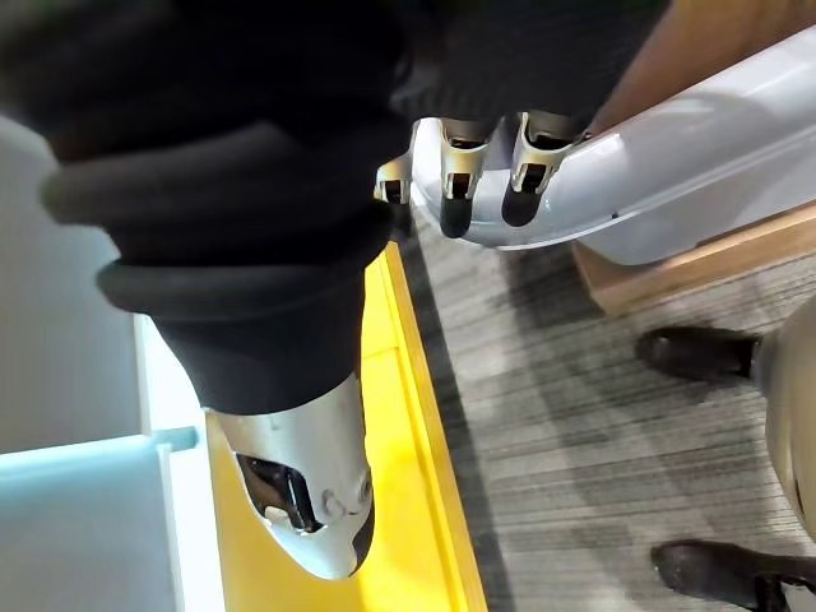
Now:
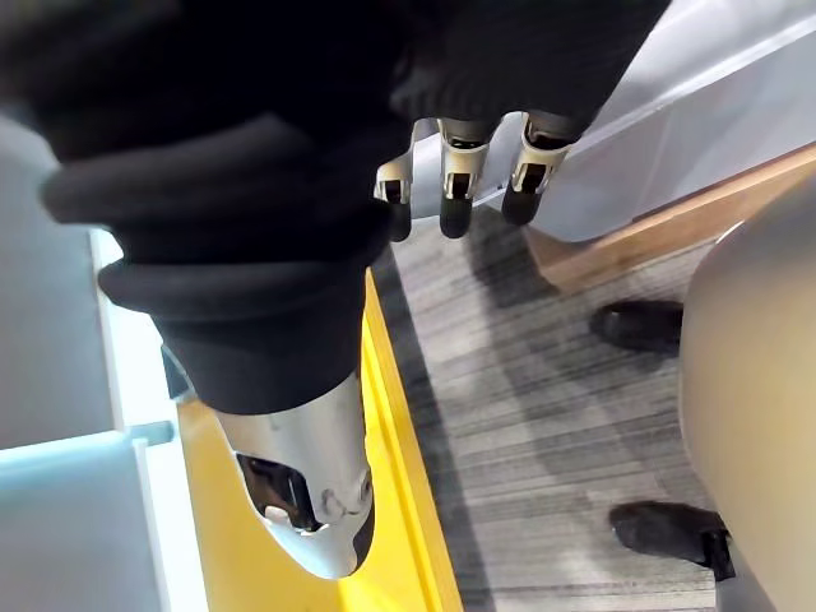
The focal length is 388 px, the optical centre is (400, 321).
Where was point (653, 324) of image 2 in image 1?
[704, 352]
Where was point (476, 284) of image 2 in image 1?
[513, 303]
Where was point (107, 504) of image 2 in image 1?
[129, 507]
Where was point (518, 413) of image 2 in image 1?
[554, 439]
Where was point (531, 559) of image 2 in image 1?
[564, 593]
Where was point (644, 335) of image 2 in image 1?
[695, 364]
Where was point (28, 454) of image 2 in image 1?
[56, 454]
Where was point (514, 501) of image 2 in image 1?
[548, 531]
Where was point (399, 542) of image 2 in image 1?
[432, 570]
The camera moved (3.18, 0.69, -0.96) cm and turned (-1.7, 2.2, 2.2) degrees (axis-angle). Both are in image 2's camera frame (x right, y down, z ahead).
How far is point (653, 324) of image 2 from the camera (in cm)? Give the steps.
In image 1: (704, 352)
Lens distortion: small
Without the rotation = (704, 352) rotated by (1.7, -2.2, -2.2) degrees = (681, 329)
Shift in x = 681 - 653 = 28 px
Pixels from centre = 681 - 400 = 281 px
Depth = (focal length * move right - pixels from centre * move ahead) / shift = (388 * 3.18 - 281 * (-0.96)) / 28 = (1233.84 - (-269.76)) / 28 = 1503.6 / 28 = 53.7 cm
